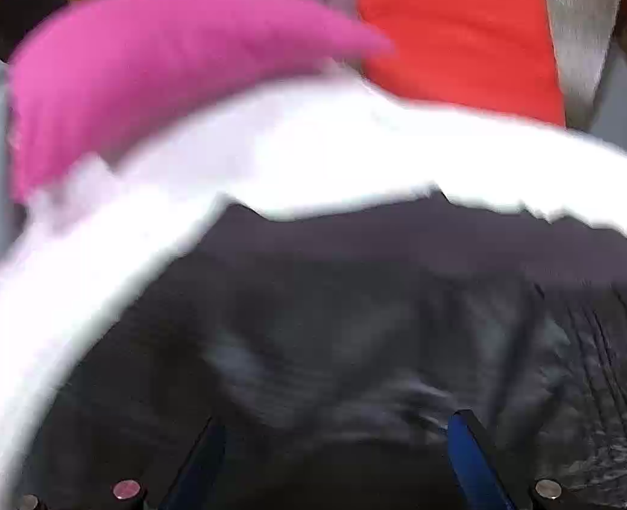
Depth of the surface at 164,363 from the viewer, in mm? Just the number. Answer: 146
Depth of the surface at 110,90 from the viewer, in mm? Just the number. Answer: 243
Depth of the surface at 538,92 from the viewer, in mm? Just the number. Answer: 535
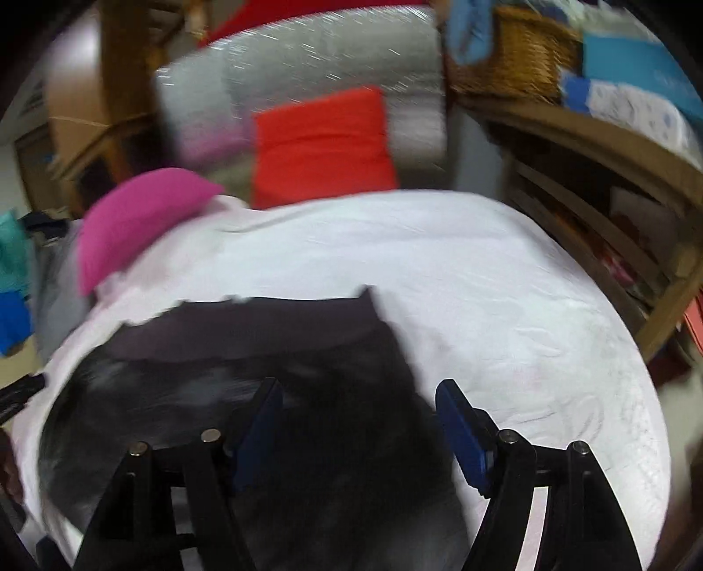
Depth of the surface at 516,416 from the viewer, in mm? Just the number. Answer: 205
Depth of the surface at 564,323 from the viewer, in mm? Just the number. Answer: 270
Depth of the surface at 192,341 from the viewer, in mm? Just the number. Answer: 264
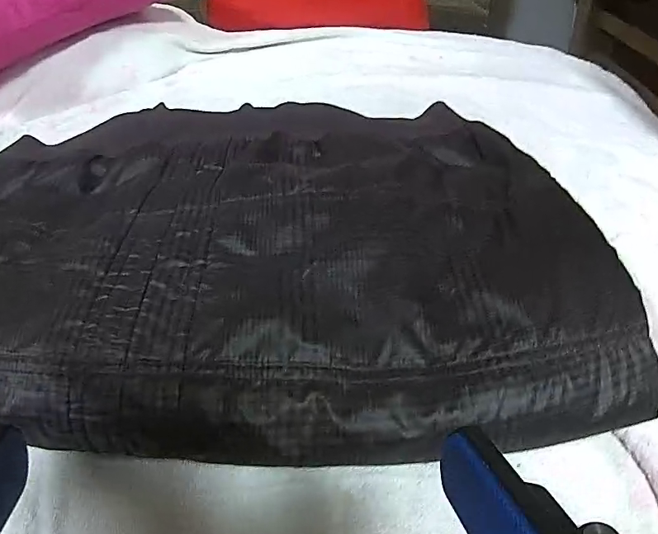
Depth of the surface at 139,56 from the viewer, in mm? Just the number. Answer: 617
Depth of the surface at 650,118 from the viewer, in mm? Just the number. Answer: 564
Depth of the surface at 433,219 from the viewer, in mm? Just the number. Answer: 279
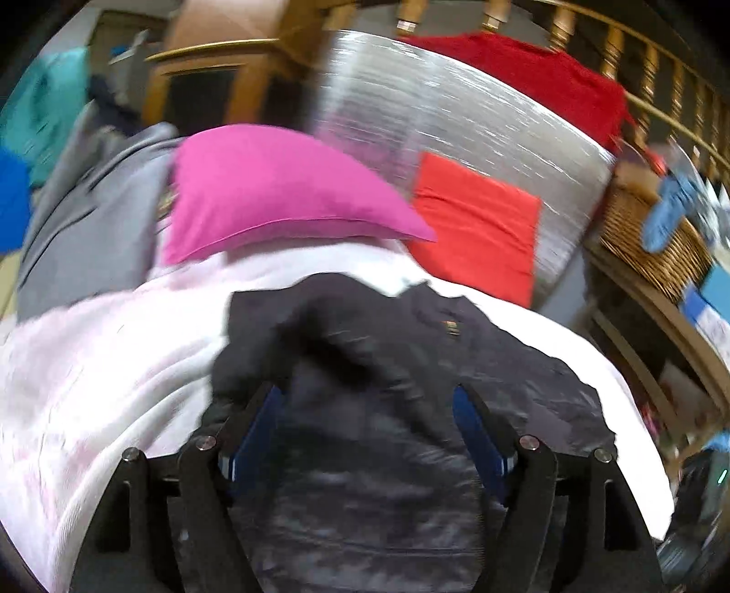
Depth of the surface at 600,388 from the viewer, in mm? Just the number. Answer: 421
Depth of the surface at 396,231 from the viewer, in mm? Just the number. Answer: 422
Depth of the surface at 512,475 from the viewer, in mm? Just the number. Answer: 61
